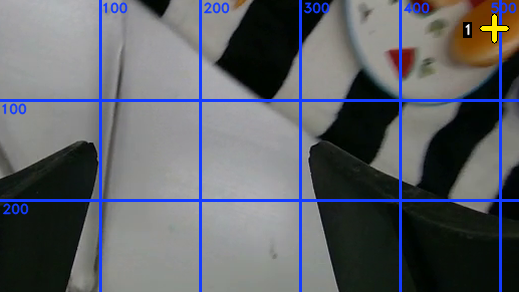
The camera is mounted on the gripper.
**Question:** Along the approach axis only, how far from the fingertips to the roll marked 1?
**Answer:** roughly 198 millimeters

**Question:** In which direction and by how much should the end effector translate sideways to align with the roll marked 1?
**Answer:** right by 260 millimeters

